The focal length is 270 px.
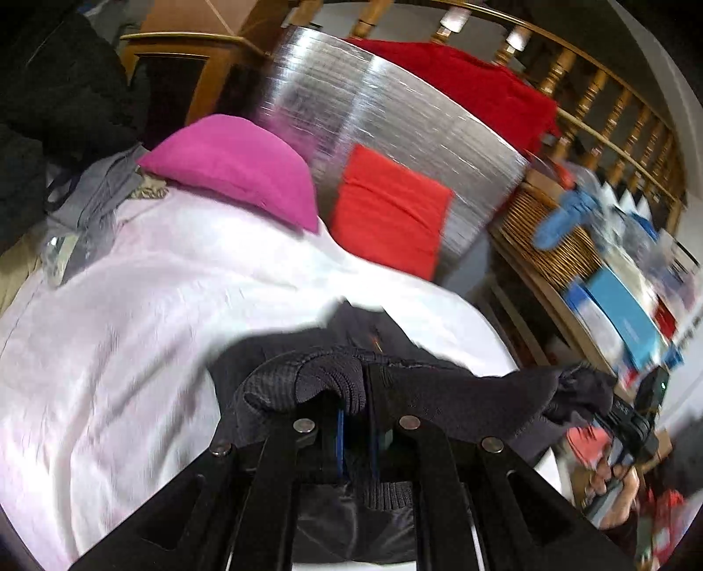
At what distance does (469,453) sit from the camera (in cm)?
6.7

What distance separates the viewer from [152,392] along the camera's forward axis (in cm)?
24.6

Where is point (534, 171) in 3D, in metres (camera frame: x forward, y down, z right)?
(0.722, -0.471, 0.666)

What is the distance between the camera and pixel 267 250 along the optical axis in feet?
1.681

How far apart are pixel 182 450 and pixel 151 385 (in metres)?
0.090

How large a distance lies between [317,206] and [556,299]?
82.9 cm

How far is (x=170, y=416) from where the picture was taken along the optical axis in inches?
9.42

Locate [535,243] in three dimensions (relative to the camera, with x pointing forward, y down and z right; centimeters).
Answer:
(65.0, -17.1, 54.9)

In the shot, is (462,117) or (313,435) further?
(462,117)

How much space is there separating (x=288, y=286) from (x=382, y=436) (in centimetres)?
48.1

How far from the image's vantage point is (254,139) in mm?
478

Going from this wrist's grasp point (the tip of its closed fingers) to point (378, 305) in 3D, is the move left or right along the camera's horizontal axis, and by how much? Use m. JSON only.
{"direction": "right", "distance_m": 0.063}

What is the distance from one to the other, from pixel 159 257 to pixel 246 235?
7.30 inches

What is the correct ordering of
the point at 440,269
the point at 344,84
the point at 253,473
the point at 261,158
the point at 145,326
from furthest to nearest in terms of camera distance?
the point at 440,269
the point at 344,84
the point at 261,158
the point at 145,326
the point at 253,473

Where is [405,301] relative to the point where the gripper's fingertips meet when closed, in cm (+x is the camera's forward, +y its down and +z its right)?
(54.3, -3.3, 14.0)

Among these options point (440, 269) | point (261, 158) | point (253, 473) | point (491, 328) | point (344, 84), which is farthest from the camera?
point (440, 269)

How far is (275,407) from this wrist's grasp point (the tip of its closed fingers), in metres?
0.046

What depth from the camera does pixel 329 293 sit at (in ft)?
1.862

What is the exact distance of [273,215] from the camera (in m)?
0.533

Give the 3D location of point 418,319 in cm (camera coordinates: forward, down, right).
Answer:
(63.9, 4.5, 16.5)

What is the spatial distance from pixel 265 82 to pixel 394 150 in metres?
0.512

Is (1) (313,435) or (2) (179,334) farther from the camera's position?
(2) (179,334)

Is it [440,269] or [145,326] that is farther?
[440,269]

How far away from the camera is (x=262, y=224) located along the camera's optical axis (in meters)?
0.511

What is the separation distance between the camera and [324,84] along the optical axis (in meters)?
0.656

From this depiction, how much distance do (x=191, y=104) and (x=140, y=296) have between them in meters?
0.563

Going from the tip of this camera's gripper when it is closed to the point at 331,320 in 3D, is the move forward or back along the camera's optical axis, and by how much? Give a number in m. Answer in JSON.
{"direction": "forward", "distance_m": 0.345}
